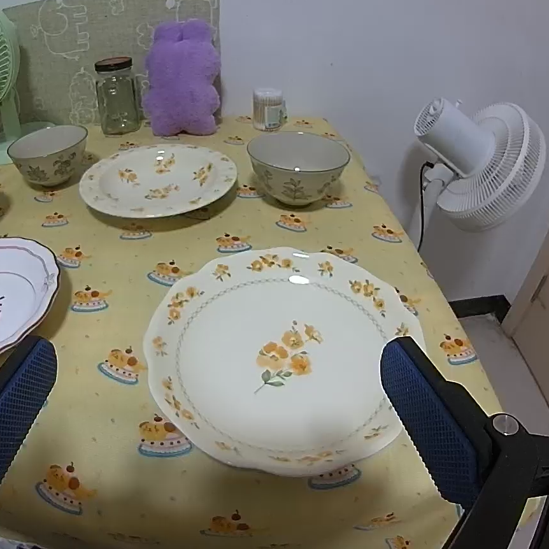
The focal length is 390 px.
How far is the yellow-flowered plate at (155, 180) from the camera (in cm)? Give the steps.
True span ≈ 20.3 cm
Opposite edges: (79, 192), (236, 169)
Span in the image = √((236 − 79)² + (192 − 169)²) = 159 px
Depth = focal length × true span ÷ span in the image = 390 × 20.3 ÷ 159 = 49.8 cm
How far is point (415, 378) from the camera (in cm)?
8.6
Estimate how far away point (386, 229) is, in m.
0.447
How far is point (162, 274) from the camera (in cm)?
39.4
